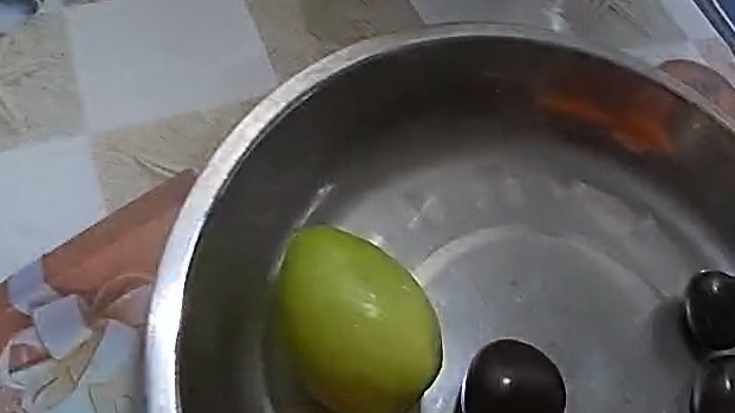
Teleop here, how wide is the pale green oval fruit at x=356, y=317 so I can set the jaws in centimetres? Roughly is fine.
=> Around 5 centimetres
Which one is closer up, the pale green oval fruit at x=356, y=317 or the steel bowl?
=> The pale green oval fruit
